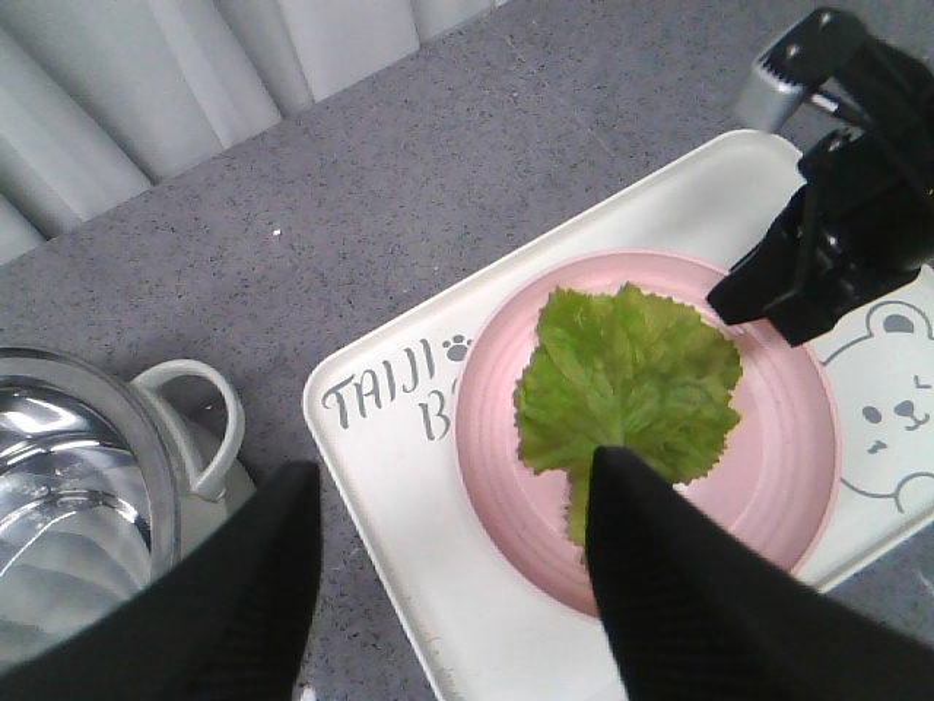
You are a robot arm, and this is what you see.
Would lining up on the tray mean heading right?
Yes.
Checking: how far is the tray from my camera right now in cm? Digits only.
39.0
